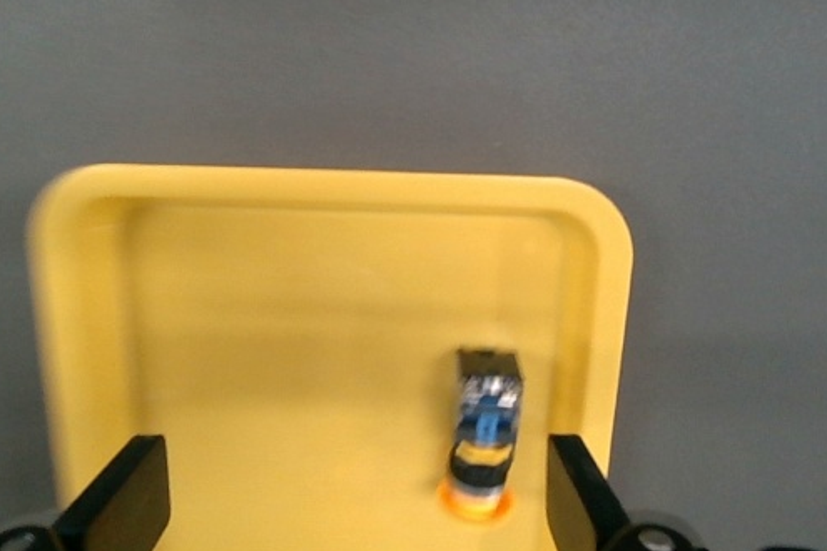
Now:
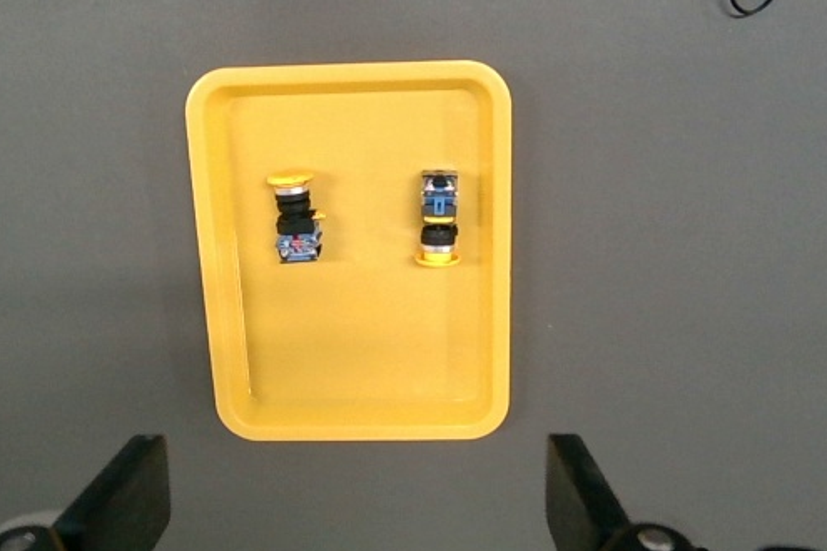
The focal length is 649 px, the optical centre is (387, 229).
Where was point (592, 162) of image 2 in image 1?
[750, 349]
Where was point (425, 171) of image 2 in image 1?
[461, 348]
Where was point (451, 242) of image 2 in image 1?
[502, 481]
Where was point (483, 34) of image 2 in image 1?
[584, 121]
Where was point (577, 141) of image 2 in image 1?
[729, 313]
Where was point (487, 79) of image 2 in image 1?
[591, 211]
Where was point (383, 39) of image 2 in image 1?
[402, 118]
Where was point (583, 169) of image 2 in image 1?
[734, 359]
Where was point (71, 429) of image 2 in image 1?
out of view
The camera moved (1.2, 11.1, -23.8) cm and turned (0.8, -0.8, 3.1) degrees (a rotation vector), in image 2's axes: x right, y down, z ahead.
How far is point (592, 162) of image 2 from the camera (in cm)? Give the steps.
Same point in image 1: (750, 349)
Lens distortion: small
Corrected for the turn = (750, 349) rotated by (-0.8, 0.8, -3.1) degrees = (769, 339)
Parallax in x = 769 − 592 = 177 px
Pixels from centre = 769 − 387 = 382 px
Depth = (focal length × move right − pixels from centre × move ahead) / parallax = (649 × 1.2 − 382 × (-23.8)) / 177 = (778.8 − (-9091.6)) / 177 = 9870.4 / 177 = 55.8 cm
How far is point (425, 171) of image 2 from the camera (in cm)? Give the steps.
Same point in image 1: (461, 348)
Lens distortion: small
Corrected for the turn = (461, 348) rotated by (-0.8, 0.8, -3.1) degrees = (477, 353)
Parallax in y = 353 − 171 = 182 px
Pixels from centre = 353 − 229 = 124 px
Depth = (focal length × move down − pixels from centre × move ahead) / parallax = (649 × 11.1 − 124 × (-23.8)) / 182 = (7203.9 − (-2951.2)) / 182 = 10155.1 / 182 = 55.8 cm
